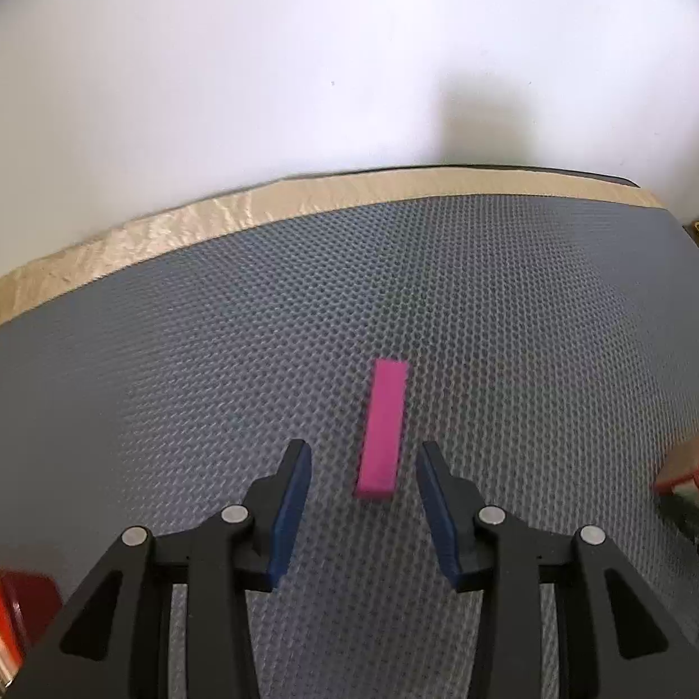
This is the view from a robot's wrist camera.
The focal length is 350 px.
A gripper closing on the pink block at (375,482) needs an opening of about 1.6 centimeters.
